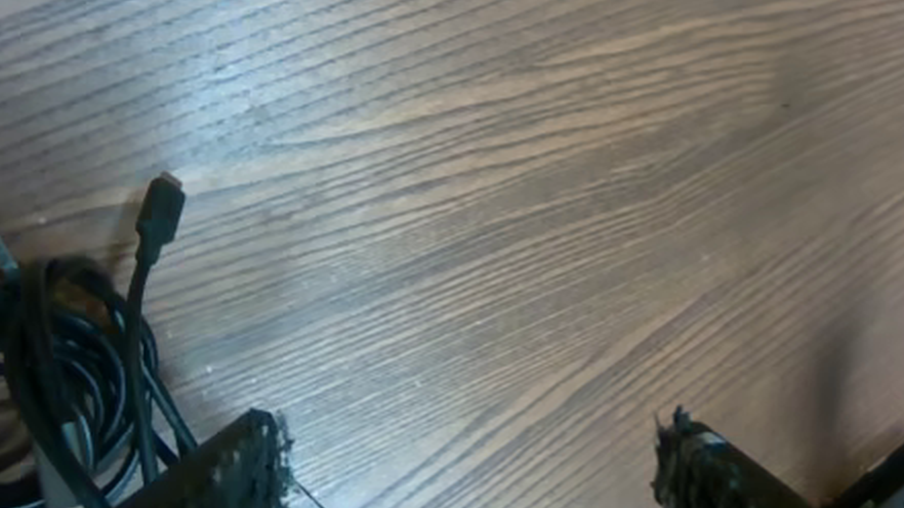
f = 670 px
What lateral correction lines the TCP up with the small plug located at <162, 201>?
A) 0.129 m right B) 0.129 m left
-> B
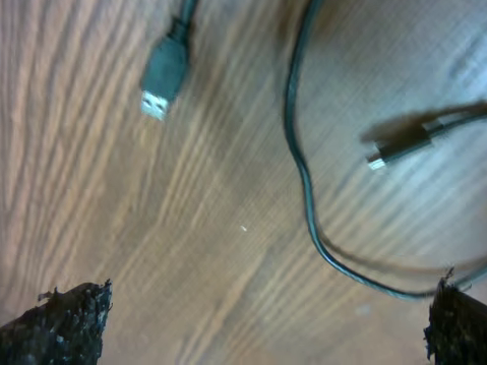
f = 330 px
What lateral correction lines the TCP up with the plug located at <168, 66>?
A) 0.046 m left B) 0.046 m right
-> A
